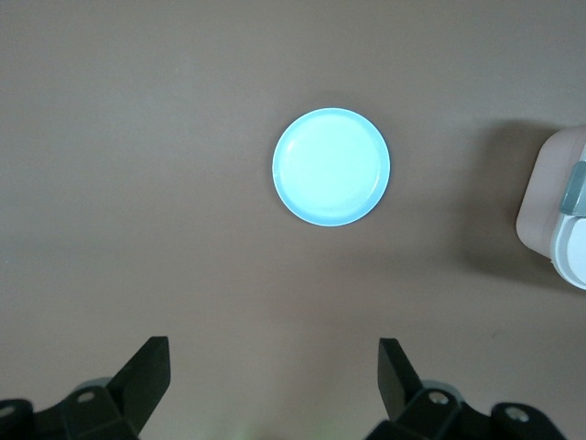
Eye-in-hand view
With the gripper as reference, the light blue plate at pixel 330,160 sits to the right.
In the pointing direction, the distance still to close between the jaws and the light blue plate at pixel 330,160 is 42.1 cm.
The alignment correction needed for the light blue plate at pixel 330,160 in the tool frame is 6.6 cm right and 12.7 cm up.
